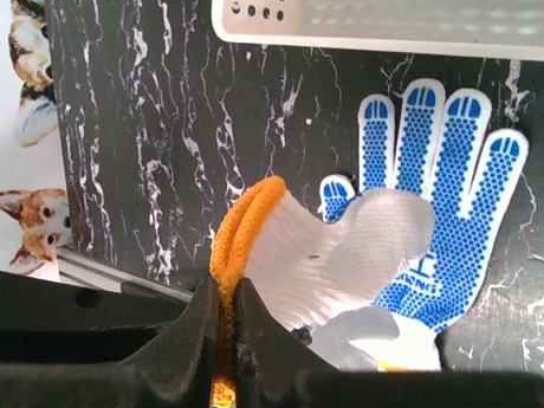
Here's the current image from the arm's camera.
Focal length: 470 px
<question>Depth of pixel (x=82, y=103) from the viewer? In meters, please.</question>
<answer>0.647m, roughly.</answer>
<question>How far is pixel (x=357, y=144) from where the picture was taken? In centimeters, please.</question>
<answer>Pixel (x=357, y=144) sits about 37.7cm away.</answer>
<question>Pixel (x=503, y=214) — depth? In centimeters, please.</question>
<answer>About 31.1cm from the camera.</answer>
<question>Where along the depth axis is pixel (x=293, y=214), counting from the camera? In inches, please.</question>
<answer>About 6.6in.</answer>
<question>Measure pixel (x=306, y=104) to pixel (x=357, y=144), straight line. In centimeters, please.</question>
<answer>That's roughly 5.9cm.</answer>
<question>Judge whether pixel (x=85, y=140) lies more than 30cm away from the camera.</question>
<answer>Yes.</answer>
